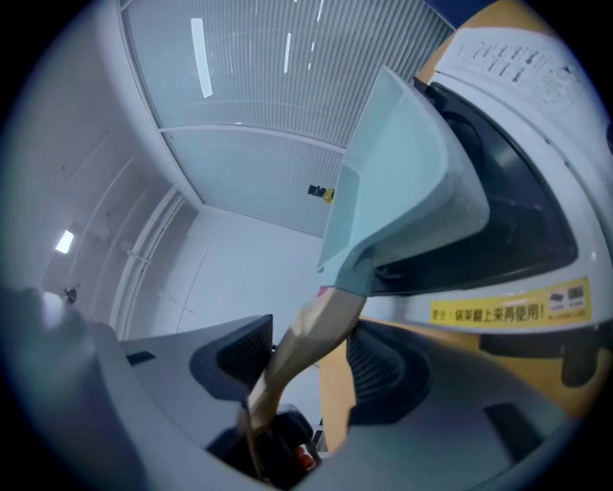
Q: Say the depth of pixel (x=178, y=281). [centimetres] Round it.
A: 138 cm
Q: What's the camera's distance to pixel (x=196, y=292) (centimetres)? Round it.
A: 137 cm
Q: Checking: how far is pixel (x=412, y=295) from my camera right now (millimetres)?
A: 90 mm
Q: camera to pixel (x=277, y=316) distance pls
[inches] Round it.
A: 53 in
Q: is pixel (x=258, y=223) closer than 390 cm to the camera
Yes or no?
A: Yes
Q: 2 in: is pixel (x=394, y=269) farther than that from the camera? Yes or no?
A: Yes
